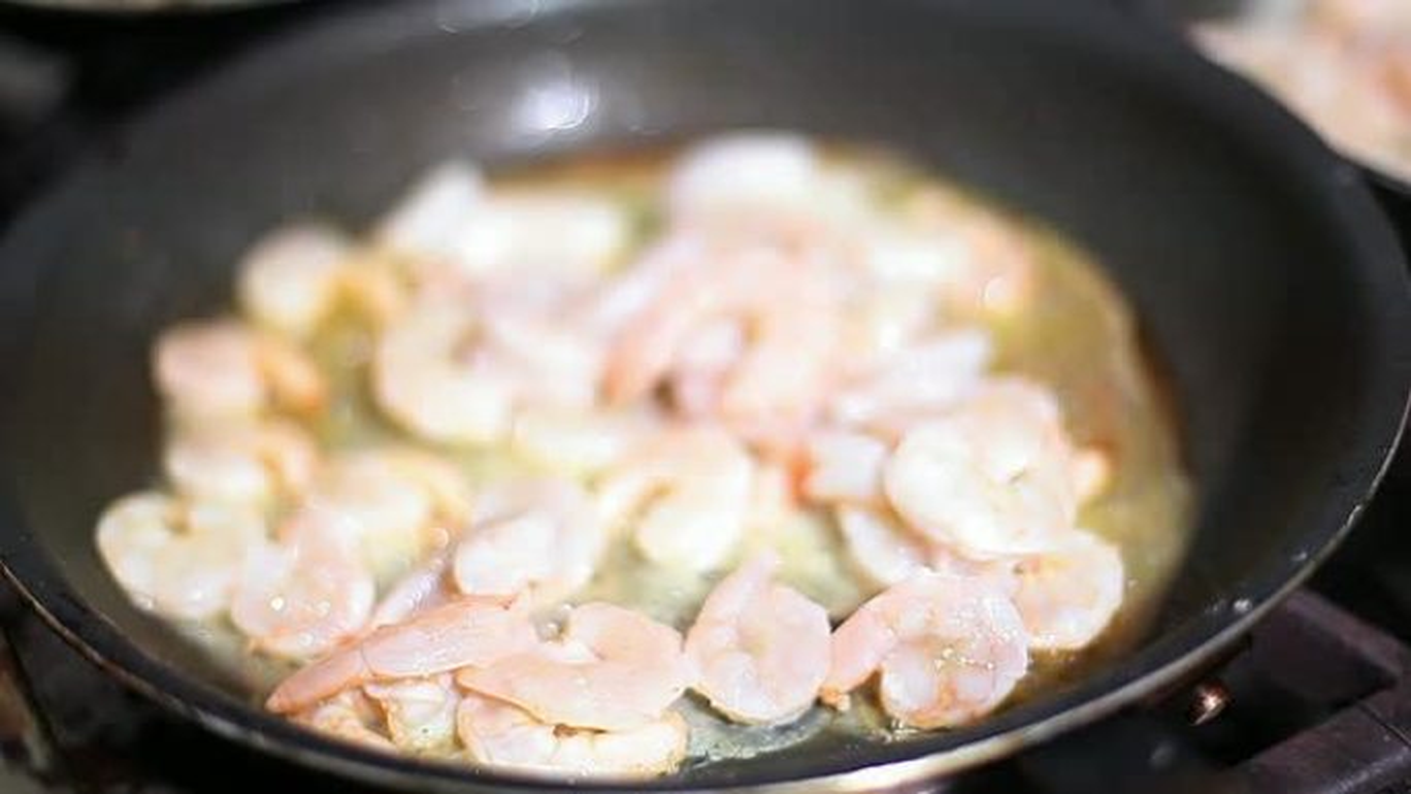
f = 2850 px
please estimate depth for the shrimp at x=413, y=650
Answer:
21.0 inches.
